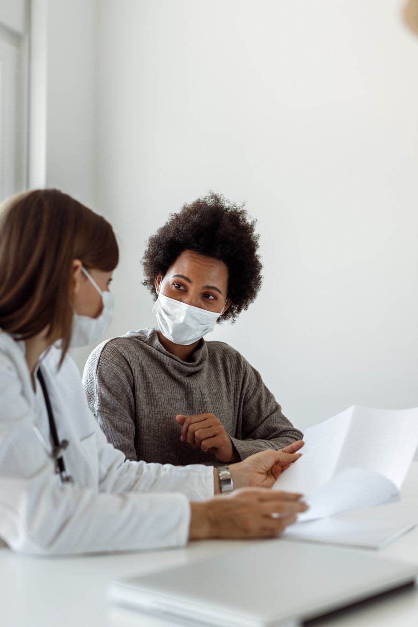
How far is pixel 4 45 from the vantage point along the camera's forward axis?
294 cm

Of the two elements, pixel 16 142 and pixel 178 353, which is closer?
pixel 178 353

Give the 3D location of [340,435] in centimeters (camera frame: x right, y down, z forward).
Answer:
(24, 22, 120)

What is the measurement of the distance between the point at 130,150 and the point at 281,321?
122 cm

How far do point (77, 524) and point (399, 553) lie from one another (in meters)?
0.41

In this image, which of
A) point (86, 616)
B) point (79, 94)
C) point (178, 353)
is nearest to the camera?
point (86, 616)

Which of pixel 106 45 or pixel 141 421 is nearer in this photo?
pixel 141 421

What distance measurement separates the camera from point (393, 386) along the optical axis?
2.71 metres

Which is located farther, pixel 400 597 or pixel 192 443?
pixel 192 443

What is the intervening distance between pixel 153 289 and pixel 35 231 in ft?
3.52

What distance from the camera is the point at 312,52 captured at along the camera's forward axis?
2.91 meters

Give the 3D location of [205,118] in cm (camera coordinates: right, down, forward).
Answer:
(-2, -95, 317)

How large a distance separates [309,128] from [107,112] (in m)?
1.11

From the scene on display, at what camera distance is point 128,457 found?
4.59ft

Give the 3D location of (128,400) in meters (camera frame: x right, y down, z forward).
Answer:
(-0.19, 0.21, 1.53)

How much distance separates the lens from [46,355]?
1.04 m

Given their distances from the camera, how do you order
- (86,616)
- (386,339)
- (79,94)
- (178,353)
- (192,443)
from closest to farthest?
(86,616)
(192,443)
(178,353)
(386,339)
(79,94)

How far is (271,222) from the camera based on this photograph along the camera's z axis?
298cm

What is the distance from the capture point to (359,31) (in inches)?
111

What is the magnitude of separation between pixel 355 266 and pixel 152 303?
103 centimetres

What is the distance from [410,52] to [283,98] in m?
0.58

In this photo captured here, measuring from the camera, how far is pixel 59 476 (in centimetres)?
92

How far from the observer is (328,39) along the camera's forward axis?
2877mm
